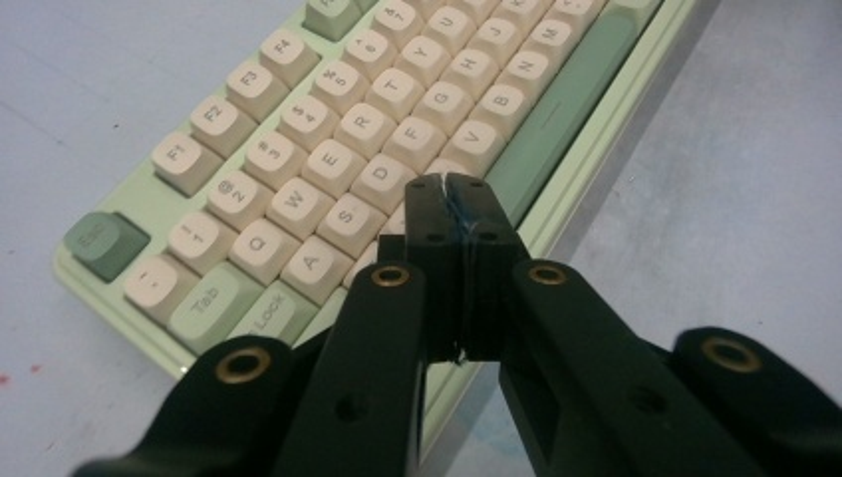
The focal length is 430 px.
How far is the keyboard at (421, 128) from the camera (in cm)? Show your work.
Actual span ≈ 24.6 cm
Edges: (54, 262), (676, 36)
Span in pixels = √((676 − 54)² + (262 − 36)²) = 662 px
Depth = focal length × actual span / span in pixels = 430 × 24.6 / 662 = 16.0 cm
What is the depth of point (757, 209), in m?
0.158
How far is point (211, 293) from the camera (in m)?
0.133
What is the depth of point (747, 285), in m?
0.148
